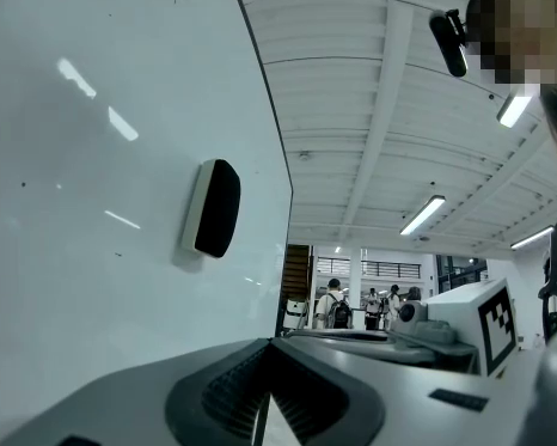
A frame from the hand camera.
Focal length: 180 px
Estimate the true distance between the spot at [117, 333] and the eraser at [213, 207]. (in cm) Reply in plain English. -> Around 15.5cm.
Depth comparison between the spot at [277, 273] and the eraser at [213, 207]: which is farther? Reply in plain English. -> The spot at [277, 273], I'd say.
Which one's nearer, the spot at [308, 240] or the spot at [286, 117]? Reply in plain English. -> The spot at [286, 117] is nearer the lens.
